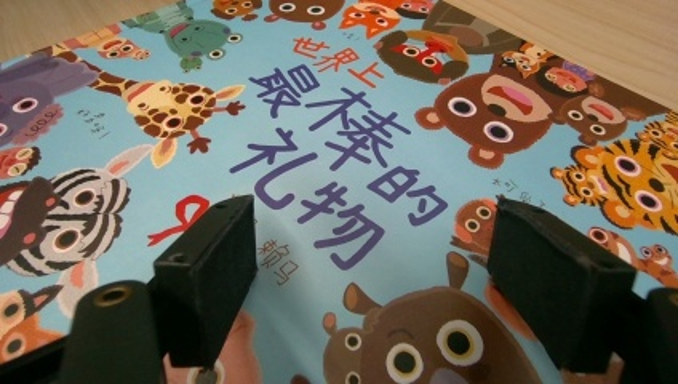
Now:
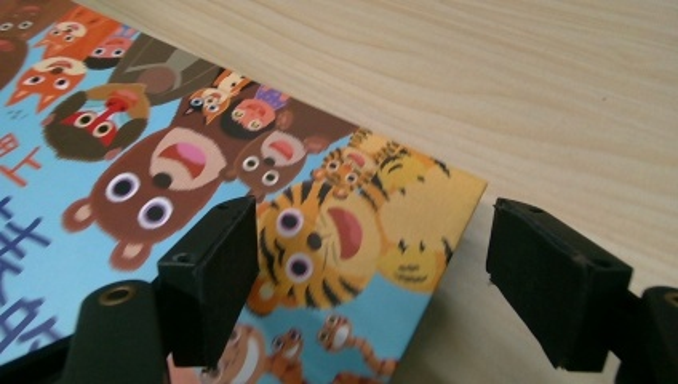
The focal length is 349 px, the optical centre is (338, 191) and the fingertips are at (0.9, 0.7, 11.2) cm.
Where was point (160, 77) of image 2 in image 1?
[468, 35]
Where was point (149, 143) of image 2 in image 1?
[475, 80]
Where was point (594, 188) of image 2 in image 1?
out of view
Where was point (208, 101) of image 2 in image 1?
[519, 61]
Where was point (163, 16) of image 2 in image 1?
out of view
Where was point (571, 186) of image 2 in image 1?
out of view
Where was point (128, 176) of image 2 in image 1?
[464, 100]
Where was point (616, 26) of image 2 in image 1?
out of view
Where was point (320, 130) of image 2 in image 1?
[634, 104]
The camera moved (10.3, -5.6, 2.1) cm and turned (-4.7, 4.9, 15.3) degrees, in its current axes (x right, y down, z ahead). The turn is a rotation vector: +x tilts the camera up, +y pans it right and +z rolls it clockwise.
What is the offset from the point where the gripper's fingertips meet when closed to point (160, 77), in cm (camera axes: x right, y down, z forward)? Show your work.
Match in image 1: (468, 35)
Lens distortion: small
With the camera's turn undone = (468, 35) rotated by (4.7, -4.9, -15.3) degrees = (390, -22)
Shift in x = 390 − 160 = 230 px
Pixels from centre = 390 − 338 = 52 px
Depth = (focal length × move right − pixels from centre × move ahead) / shift = (349 × 10.3 − 52 × 2.1) / 230 = (3594.7 − 109.2) / 230 = 3485.5 / 230 = 15.2 cm
Right of the camera = (x − centre x) × depth / focal length = (160 − 338) × 15.2 / 349 = -7.8 cm
Down from the camera = (y − centre y) × depth / focal length = (77 − 191) × 15.2 / 349 = -5.0 cm
Offset = (right, down, depth) − fingertips = (-7.8, -5.0, 15.2) − (0.9, 0.7, 11.2) = (-8.7, -5.7, 4.0) cm
Would closing now pinch that exact spot? no
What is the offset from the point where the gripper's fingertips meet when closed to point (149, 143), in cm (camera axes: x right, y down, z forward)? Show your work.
Match in image 1: (475, 80)
Lens distortion: small
With the camera's turn undone = (475, 80) rotated by (4.7, -4.9, -15.3) degrees = (408, 22)
Shift in x = 408 − 149 = 259 px
Pixels from centre = 408 − 338 = 70 px
Depth = (focal length × move right − pixels from centre × move ahead) / shift = (349 × 10.3 − 70 × 2.1) / 259 = (3594.7 − 147) / 259 = 3447.7 / 259 = 13.3 cm
Right of the camera = (x − centre x) × depth / focal length = (149 − 338) × 13.3 / 349 = -7.2 cm
Down from the camera = (y − centre y) × depth / focal length = (143 − 191) × 13.3 / 349 = -1.8 cm
Offset = (right, down, depth) − fingertips = (-7.2, -1.8, 13.3) − (0.9, 0.7, 11.2) = (-8.1, -2.5, 2.1) cm
Would closing now pinch that exact spot? no
